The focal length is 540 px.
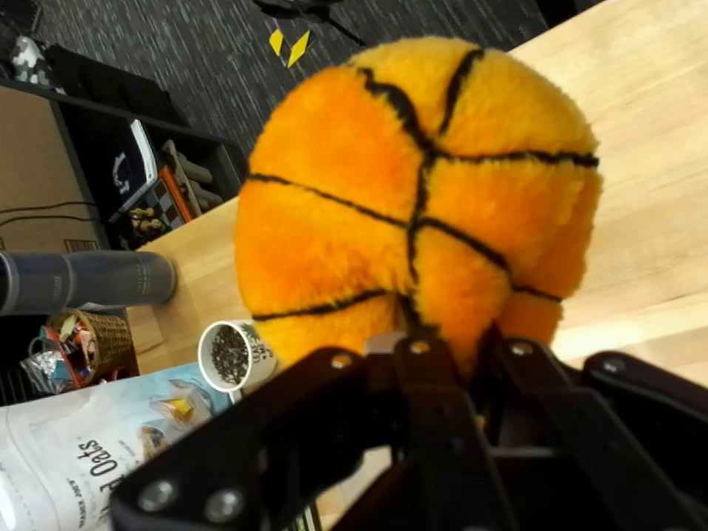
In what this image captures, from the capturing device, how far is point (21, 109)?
4.270 feet

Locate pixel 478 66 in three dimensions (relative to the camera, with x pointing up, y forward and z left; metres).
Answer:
(0.050, 0.137, -0.031)

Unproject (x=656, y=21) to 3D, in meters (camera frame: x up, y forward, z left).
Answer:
(0.202, 0.451, -0.249)

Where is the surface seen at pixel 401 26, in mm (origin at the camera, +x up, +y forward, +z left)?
(683, 1550, -135)

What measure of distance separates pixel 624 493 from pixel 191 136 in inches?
71.61

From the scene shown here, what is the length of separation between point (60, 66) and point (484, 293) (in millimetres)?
1975

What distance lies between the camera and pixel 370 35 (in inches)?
63.01

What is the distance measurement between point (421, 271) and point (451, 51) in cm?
5.8

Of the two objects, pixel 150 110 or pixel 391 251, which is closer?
pixel 391 251

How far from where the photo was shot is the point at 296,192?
0.482 feet

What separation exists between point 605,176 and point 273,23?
1613 millimetres

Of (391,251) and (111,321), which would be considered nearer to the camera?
(391,251)

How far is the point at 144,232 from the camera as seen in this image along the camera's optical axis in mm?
1514

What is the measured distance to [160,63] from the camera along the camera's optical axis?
2101mm

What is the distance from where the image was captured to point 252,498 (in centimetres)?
8.3

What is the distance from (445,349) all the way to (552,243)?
0.042 m

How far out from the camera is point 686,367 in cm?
44.1

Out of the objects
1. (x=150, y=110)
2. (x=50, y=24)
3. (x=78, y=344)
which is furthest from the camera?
(x=50, y=24)

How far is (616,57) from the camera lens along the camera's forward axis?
0.466 meters

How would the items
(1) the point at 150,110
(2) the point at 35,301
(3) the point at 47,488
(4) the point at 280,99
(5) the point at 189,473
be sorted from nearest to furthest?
(5) the point at 189,473 < (3) the point at 47,488 < (2) the point at 35,301 < (4) the point at 280,99 < (1) the point at 150,110

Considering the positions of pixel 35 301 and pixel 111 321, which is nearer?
pixel 35 301

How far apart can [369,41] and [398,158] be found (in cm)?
160.0

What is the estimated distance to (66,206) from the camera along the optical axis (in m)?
1.287
